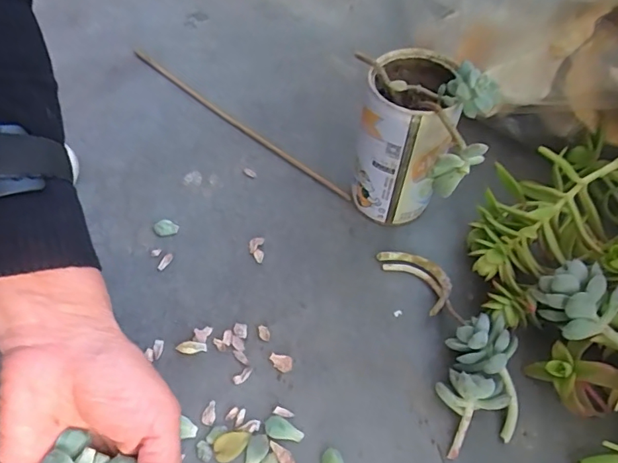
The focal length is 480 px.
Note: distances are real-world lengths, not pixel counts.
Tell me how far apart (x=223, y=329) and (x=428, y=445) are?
154mm

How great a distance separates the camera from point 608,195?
15.79 inches

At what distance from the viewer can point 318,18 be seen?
22.51 inches

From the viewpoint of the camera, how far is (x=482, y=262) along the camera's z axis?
345 millimetres

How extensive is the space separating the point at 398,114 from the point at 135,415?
0.225 metres

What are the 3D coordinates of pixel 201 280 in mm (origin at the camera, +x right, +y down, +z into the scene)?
(-81, 37, 361)

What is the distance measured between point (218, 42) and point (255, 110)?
4.58 inches

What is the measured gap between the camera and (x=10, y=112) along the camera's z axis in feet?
0.787

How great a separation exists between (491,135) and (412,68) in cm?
14.7

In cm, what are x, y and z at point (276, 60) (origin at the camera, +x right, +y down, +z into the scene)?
(-3.6, -18.7, 52.6)

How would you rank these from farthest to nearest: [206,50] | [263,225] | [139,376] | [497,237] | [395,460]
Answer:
[206,50] → [263,225] → [497,237] → [395,460] → [139,376]

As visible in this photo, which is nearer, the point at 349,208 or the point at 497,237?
the point at 497,237

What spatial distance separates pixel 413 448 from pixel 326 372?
71 mm

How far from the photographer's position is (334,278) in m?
0.366

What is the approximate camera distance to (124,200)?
1.319 feet

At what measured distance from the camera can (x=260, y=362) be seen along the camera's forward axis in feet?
1.076

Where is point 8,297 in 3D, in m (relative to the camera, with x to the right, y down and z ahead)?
(-0.150, 0.033, 0.241)

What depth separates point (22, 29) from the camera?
258 millimetres

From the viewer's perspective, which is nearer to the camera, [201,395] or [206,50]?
[201,395]

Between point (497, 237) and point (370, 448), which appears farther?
point (497, 237)

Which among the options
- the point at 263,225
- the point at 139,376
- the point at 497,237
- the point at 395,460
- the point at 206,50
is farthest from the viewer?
the point at 206,50

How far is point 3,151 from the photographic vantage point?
0.770ft

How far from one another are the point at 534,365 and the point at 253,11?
0.490 meters
